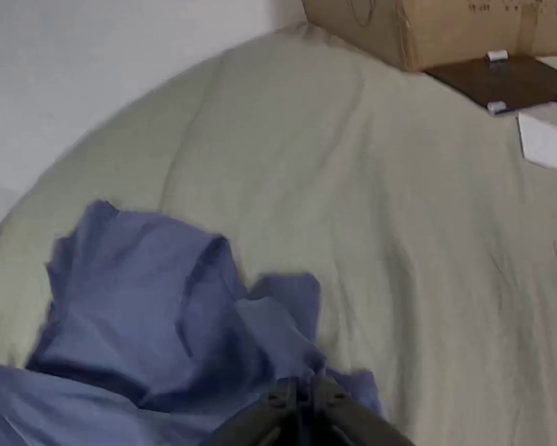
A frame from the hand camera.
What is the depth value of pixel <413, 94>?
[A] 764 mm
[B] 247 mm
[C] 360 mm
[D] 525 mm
C
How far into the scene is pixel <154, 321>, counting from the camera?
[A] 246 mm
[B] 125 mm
A
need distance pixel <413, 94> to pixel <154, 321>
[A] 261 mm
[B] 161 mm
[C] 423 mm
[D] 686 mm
C
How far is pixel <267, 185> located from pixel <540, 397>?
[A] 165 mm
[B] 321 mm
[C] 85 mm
B
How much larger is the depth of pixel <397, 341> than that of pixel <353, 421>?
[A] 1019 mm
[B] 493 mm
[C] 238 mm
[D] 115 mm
D
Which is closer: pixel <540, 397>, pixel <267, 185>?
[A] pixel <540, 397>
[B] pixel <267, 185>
A
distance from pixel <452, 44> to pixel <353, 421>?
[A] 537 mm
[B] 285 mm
A
